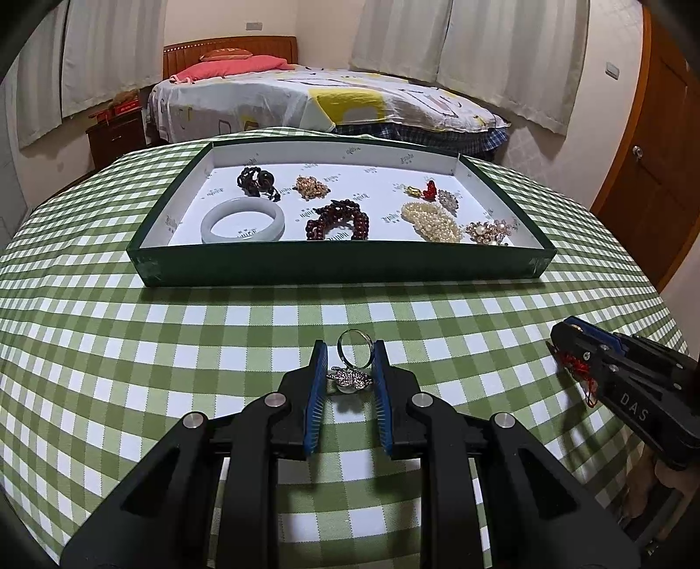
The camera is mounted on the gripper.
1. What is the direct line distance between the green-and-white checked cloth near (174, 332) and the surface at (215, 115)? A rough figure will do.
88 centimeters
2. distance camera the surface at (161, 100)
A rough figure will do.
111 centimeters
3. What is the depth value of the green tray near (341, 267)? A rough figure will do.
16 centimeters
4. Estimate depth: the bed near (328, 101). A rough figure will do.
46 centimeters
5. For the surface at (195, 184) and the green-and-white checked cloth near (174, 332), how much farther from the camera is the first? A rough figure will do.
10 centimeters
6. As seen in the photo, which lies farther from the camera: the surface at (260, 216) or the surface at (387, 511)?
the surface at (260, 216)
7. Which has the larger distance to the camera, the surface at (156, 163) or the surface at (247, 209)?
the surface at (156, 163)
